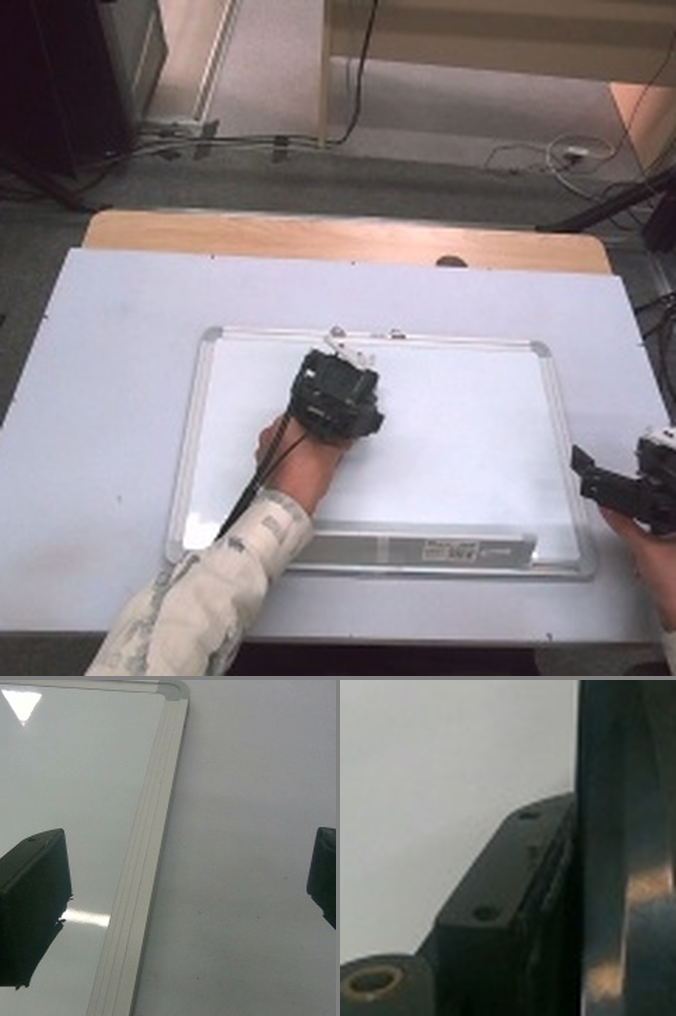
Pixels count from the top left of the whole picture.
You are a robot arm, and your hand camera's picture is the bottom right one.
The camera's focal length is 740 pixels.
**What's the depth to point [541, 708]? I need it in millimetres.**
approx. 133 mm

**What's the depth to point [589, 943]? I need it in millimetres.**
approx. 80 mm

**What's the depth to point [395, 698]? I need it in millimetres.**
approx. 142 mm

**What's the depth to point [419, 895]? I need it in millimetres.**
approx. 126 mm

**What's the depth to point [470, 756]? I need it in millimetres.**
approx. 133 mm

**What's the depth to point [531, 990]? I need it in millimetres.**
approx. 73 mm

